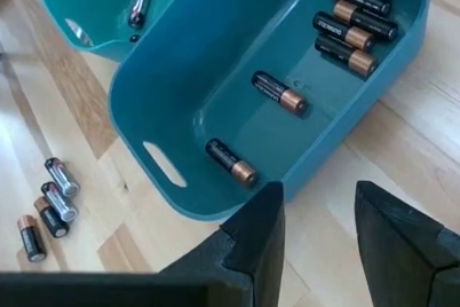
What lateral offset do the fingertips have to make up to be aligned with the dark Duracell battery at 220,151? [inches] Tell me briefly.
Answer:
Looks like 2.3 in left.
If the end effector travels 10 in straight along where it's pointed, does it stop short of the dark Duracell battery at 220,151?
Answer:
no
How far does the hand need to go straight ahead to be even with the silver battery at 62,176? [inches] Tell me briefly.
Answer:
Close to 8.8 in.
